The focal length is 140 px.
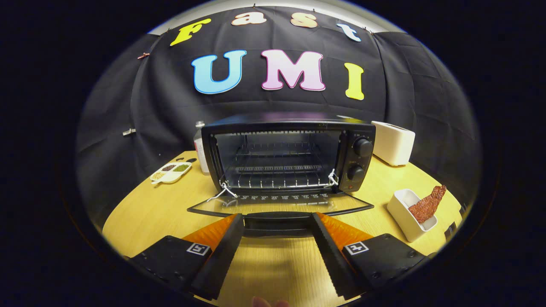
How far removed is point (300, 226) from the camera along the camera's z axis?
13.9cm

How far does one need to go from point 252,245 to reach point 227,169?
186 mm

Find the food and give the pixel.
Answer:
[428, 204]

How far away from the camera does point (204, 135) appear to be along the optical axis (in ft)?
0.72

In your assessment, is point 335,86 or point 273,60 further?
point 335,86

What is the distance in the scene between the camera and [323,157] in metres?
0.34

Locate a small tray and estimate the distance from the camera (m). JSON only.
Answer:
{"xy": [170, 172], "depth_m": 0.388}

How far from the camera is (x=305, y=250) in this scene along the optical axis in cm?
16.8

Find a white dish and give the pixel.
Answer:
[405,217]

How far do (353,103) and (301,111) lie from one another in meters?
0.36

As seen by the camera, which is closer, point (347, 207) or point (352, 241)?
point (352, 241)

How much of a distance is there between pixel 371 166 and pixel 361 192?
179mm

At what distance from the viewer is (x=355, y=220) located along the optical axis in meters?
0.21

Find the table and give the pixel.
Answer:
[145, 213]

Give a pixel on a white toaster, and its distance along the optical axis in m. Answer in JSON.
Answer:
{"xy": [393, 143], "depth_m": 0.384}

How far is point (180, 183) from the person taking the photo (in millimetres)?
355

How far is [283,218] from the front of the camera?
0.14 m

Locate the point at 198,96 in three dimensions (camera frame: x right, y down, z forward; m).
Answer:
(-0.419, -0.384, 0.591)

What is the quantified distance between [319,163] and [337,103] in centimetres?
57.2

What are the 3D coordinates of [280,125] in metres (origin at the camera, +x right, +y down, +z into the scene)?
(0.006, -0.060, 0.214)

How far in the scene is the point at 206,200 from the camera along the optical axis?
0.29 m

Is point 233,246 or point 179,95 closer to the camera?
point 233,246
